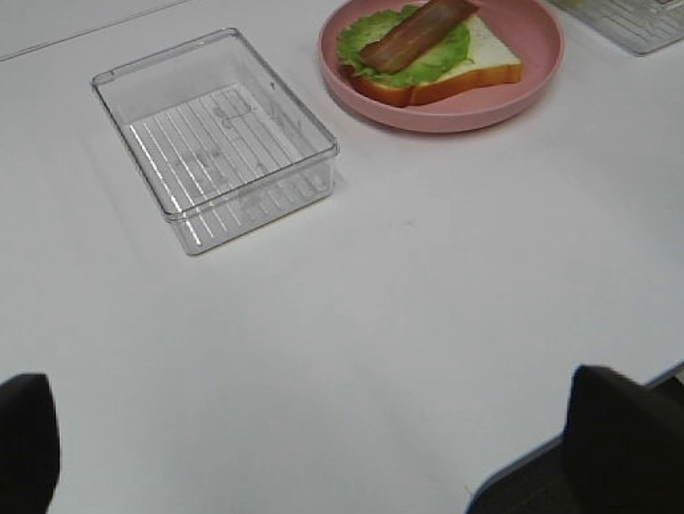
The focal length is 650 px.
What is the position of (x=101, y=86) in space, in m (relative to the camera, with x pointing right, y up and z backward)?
(-0.198, 0.140, -0.531)

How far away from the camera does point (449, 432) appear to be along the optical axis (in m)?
0.376

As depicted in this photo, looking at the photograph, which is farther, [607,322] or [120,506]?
[607,322]

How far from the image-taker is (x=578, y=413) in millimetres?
119

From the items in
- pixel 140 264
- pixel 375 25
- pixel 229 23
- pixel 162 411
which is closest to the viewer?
pixel 162 411

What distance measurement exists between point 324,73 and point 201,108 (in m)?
0.114

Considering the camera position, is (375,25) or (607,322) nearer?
(607,322)

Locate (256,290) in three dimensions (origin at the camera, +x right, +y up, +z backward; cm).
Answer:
(-5.8, -2.3, -44.5)

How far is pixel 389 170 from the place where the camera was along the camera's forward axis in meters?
0.515

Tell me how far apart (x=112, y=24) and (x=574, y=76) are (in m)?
0.458

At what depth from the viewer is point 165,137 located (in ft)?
1.813

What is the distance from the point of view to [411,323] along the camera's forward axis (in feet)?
1.388

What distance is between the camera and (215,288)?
0.447m

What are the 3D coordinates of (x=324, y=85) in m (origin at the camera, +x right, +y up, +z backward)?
(-0.016, 0.155, -0.588)

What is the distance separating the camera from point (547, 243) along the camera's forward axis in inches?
18.14

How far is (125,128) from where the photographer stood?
0.563m

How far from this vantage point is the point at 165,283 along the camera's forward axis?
1.483 feet

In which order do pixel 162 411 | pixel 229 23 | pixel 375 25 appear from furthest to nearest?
pixel 229 23
pixel 375 25
pixel 162 411

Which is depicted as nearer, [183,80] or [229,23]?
[183,80]

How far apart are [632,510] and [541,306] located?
1.100 ft

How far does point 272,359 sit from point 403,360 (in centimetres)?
8.1

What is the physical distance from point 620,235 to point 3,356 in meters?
0.420

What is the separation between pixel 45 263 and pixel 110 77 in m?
0.167
